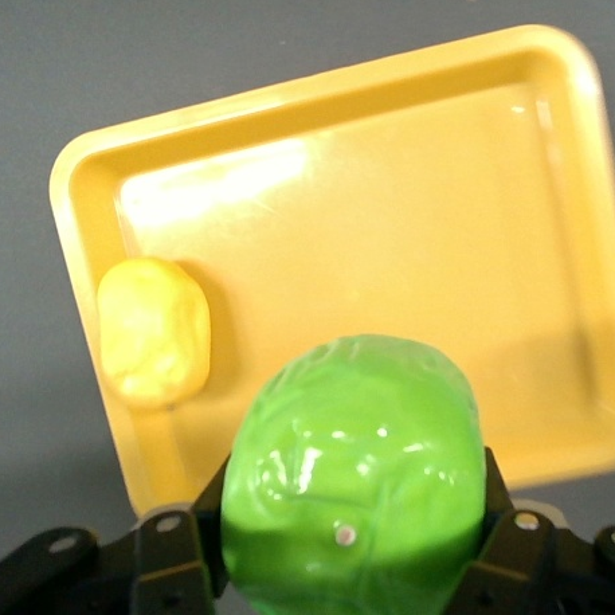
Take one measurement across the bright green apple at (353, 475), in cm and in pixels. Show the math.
Actual span ≈ 6.1 cm
Edges: (226, 475), (486, 475)
Span in pixels = 486 - 226 = 260 px
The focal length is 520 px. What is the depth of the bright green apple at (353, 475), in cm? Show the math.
Distance = focal length · actual span / span in pixels = 520 · 6.1 / 260 = 12.2 cm
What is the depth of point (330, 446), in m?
0.113
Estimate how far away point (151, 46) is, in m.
0.329
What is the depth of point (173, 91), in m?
0.330
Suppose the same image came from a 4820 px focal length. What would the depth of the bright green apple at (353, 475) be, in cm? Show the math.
Distance = focal length · actual span / span in pixels = 4820 · 6.1 / 260 = 113.1 cm
